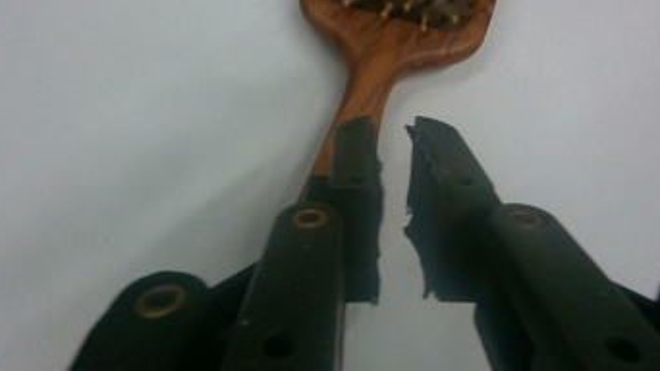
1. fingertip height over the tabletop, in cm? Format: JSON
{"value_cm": 6.1}
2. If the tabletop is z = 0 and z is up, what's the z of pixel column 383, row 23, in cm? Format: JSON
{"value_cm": 1.8}
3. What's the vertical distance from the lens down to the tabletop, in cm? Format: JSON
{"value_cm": 17.3}
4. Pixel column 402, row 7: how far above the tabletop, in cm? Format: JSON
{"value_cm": 2.3}
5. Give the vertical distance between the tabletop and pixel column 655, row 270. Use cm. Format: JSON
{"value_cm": 0.0}
